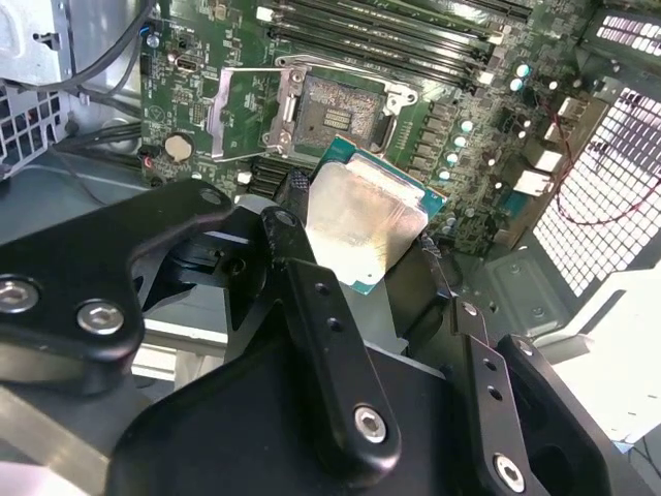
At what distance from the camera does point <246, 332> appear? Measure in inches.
3.8 inches
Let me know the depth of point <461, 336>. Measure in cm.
10.1 centimetres
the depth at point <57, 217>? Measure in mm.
280 millimetres
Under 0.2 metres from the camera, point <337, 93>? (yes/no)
No
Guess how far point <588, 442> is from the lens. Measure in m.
0.085 metres
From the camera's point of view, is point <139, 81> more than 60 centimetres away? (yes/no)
No
